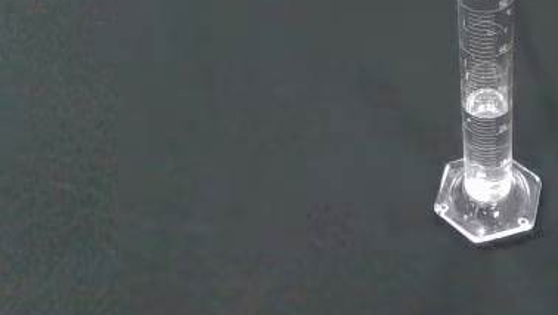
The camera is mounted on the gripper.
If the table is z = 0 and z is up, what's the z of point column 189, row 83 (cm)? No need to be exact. 0 cm
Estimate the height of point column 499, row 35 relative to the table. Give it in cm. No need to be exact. 14 cm
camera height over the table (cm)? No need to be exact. 42 cm
